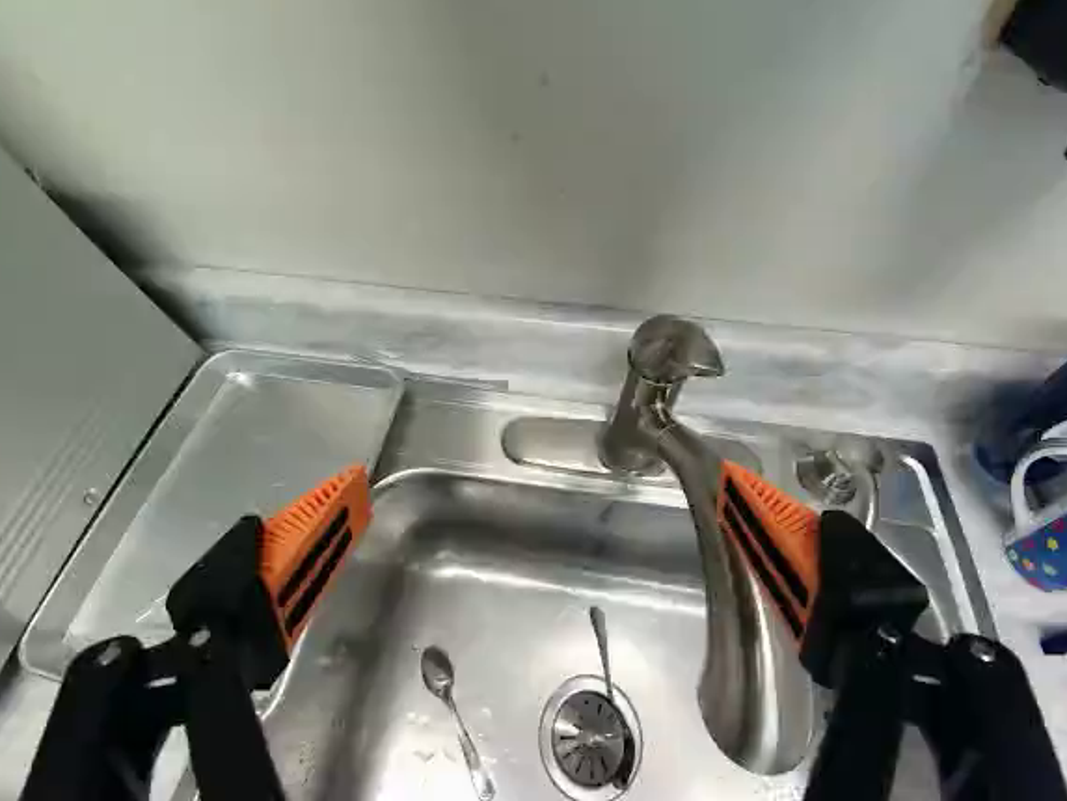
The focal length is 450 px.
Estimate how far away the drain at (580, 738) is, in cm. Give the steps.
True span ≈ 11.2 cm
Endpoints: (540, 738), (639, 738)
Span in pixels = 639 - 540 = 99 px
Depth = focal length * true span / span in pixels = 450 * 11.2 / 99 = 50.9 cm
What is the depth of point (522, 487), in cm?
44.9
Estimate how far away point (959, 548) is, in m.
0.395
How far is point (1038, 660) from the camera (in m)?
0.346
